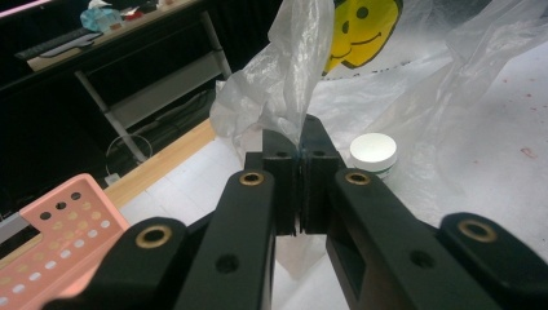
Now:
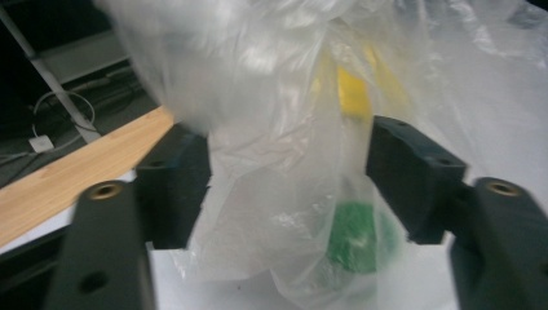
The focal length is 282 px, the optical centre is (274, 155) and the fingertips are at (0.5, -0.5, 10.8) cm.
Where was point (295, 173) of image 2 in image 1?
[301, 104]
